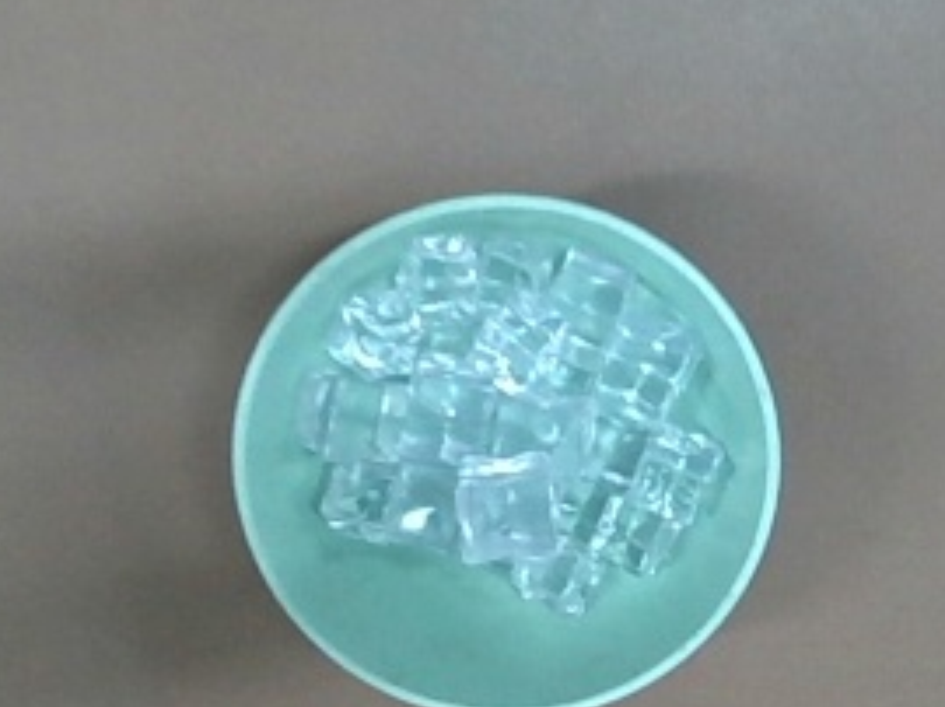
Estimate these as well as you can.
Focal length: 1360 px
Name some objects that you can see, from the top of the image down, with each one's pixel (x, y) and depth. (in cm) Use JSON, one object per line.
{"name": "clear ice cube", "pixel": [509, 267], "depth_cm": 35.1}
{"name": "clear ice cube", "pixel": [435, 274], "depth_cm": 34.5}
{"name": "clear ice cube", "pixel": [589, 288], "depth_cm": 34.9}
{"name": "clear ice cube", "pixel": [376, 334], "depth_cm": 34.8}
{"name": "clear ice cube", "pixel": [516, 337], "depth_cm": 35.5}
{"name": "clear ice cube", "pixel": [446, 355], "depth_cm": 35.7}
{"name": "clear ice cube", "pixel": [572, 362], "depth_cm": 35.7}
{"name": "clear ice cube", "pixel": [316, 397], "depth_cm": 34.8}
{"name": "clear ice cube", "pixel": [463, 411], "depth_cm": 36.0}
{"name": "clear ice cube", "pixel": [348, 428], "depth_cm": 35.3}
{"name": "clear ice cube", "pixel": [404, 432], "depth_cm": 35.8}
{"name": "clear ice cube", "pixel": [565, 435], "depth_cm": 36.2}
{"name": "clear ice cube", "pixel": [680, 474], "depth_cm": 35.7}
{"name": "clear ice cube", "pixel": [505, 509], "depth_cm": 36.7}
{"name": "clear ice cube", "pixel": [642, 544], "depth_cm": 36.0}
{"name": "clear ice cube", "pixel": [565, 582], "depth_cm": 36.7}

